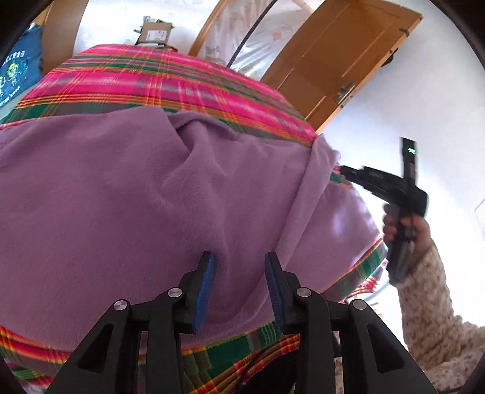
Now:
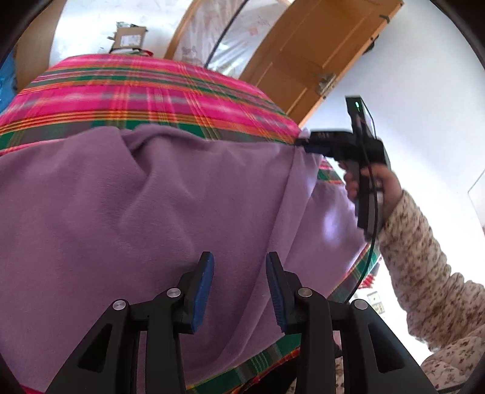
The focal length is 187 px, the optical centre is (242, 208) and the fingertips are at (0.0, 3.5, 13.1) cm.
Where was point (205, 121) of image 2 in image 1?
[232, 116]
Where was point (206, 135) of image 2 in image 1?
[234, 128]
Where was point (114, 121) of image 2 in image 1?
[150, 106]
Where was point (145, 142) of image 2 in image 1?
[186, 124]
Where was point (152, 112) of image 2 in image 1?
[183, 103]
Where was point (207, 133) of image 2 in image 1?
[233, 127]
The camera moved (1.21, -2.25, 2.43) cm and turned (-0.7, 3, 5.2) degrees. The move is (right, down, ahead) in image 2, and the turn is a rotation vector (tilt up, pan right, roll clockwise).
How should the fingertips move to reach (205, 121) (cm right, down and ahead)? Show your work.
Match in image 1: (232, 116)
Lens distortion: small
Corrected for the turn = (232, 116) rotated by (0.7, -3, -5.2) degrees = (214, 114)
Parallax in x = 214 - 205 = 9 px, too small to triangulate
Depth by eye ~ 29.5 cm
Right of the camera ~ -6.2 cm
Down from the camera ~ -15.0 cm
From the fingertips = (right, down, depth) - fingertips = (-6.2, -15.0, 29.5) - (0.0, 3.5, 13.1) = (-6.2, -18.5, 16.4) cm
Between the fingers? no
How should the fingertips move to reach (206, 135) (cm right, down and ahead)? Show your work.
Match in image 1: (234, 128)
Lens distortion: small
Corrected for the turn = (234, 128) rotated by (0.7, -3, -5.2) degrees = (217, 126)
Parallax in x = 217 - 206 = 11 px
Pixels from centre = 217 - 242 = -25 px
Depth = (focal length * move right - pixels from centre * move ahead) / parallax = (187 * 1.21 - (-25) * 2.43) / 11 = (226.27 - (-60.75)) / 11 = 287.02 / 11 = 26.1 cm
Right of the camera ~ -5.3 cm
Down from the camera ~ -10.9 cm
From the fingertips = (right, down, depth) - fingertips = (-5.3, -10.9, 26.1) - (0.0, 3.5, 13.1) = (-5.3, -14.4, 13.0) cm
Between the fingers? no
